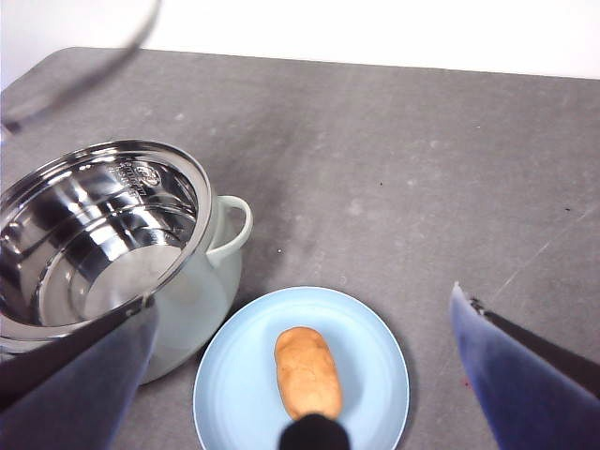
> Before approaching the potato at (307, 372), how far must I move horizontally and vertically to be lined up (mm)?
1 millimeter to the right and 181 millimeters down should do it.
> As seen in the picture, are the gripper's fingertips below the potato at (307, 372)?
No.
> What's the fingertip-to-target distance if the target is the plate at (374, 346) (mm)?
Close to 316 millimeters.
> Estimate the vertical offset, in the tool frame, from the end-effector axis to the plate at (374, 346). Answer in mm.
The gripper's vertical error to the plate at (374, 346), expressed in its own frame, is 197 millimeters down.
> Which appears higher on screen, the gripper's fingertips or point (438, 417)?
In the picture, the gripper's fingertips appear higher than point (438, 417).
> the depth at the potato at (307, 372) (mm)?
Around 367 millimeters.
